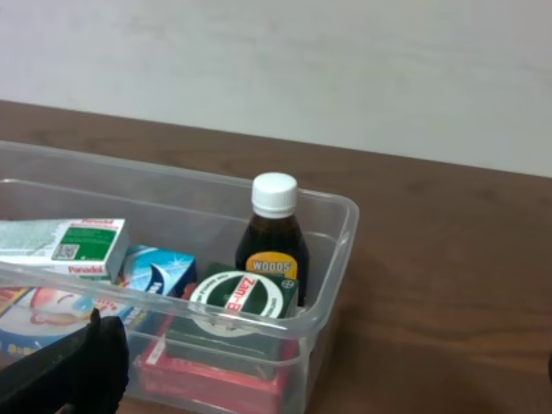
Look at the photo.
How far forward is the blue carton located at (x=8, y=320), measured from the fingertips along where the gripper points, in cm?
14.5 cm
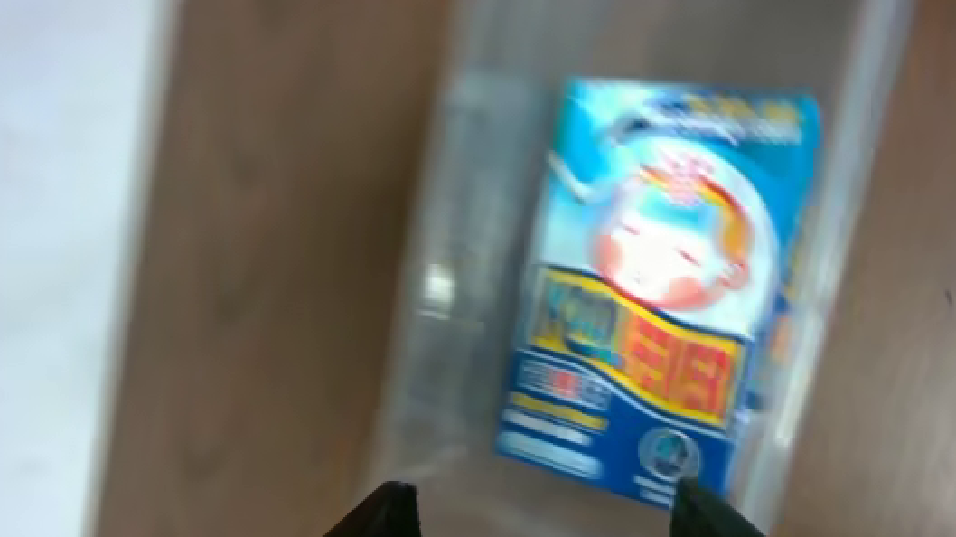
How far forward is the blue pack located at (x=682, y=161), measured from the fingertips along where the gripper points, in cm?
16.9 cm
